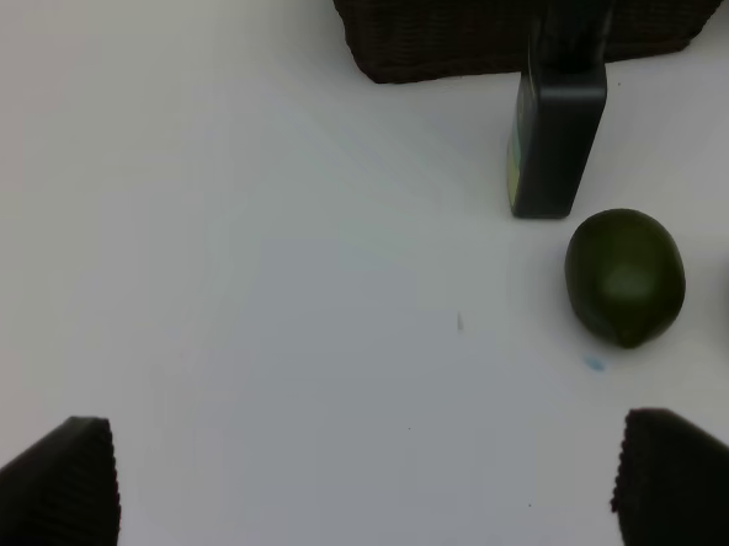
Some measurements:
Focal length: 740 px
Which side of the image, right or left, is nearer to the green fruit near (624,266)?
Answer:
right
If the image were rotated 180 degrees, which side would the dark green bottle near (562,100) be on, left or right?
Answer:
left
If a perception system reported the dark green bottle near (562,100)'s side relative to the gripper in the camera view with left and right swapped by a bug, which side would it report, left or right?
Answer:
left
